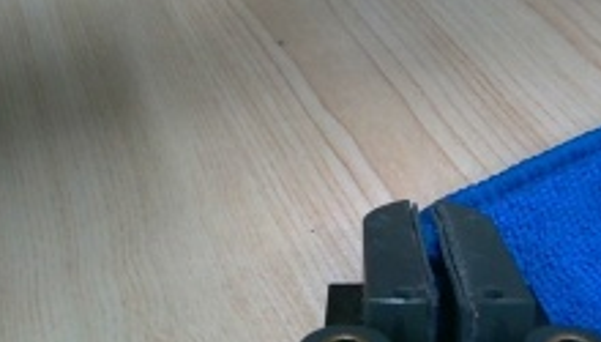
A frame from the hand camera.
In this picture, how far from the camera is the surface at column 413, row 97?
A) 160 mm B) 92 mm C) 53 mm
A) 160 mm
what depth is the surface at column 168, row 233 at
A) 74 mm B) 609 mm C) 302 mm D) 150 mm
D) 150 mm
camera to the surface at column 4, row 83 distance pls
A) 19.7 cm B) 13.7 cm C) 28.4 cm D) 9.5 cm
A) 19.7 cm
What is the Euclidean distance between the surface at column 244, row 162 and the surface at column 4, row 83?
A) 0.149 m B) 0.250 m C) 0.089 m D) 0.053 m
C) 0.089 m
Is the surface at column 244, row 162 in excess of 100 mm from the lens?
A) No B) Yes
B) Yes
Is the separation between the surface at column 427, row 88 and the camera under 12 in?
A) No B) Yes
B) Yes
